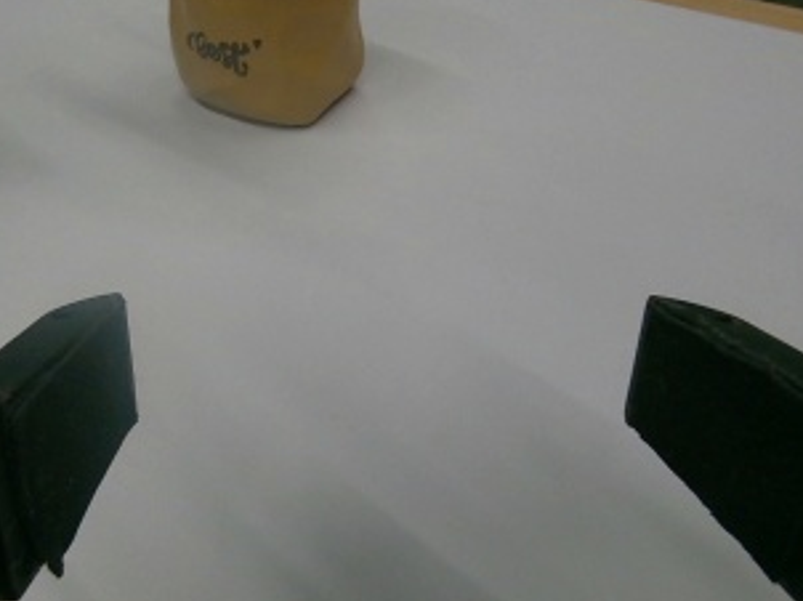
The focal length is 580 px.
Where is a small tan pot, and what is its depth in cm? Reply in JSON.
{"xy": [269, 43], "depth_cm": 22.2}
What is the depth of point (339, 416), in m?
0.158
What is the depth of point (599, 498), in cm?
14.1
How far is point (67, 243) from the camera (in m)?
0.208
